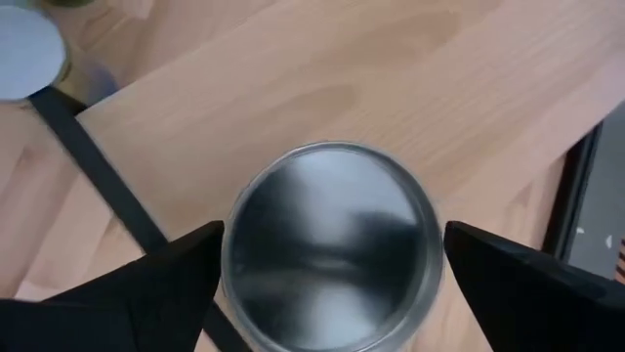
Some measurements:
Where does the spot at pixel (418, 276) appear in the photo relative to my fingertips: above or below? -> below
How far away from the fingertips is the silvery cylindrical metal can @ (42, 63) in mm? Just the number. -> 234
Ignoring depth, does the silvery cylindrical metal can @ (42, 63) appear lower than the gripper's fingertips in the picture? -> no
